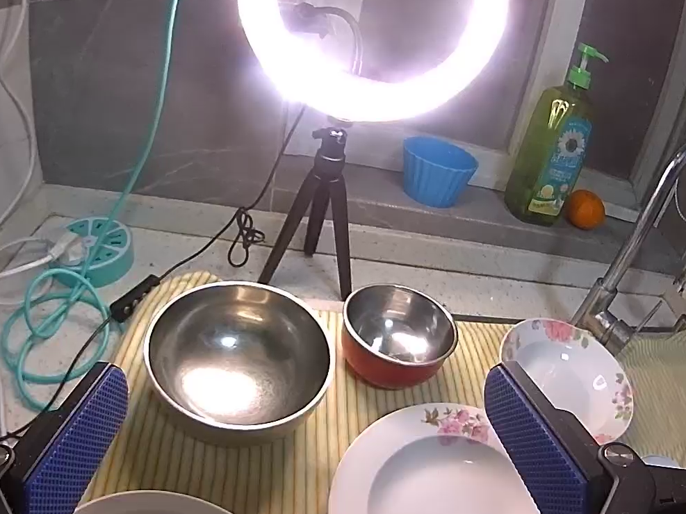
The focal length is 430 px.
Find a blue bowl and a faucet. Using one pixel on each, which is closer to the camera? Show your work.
Blue bowl: at (440, 169), depth ≈ 54.1 cm
Faucet: at (614, 332), depth ≈ 43.9 cm
Comparison: 43.9 < 54.1
Closer: faucet
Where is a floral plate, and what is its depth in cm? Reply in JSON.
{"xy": [579, 376], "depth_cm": 40.7}
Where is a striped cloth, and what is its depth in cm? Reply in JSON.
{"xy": [169, 464], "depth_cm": 29.0}
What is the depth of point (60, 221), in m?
0.568
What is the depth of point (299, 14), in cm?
40.2
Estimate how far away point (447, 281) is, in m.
0.593
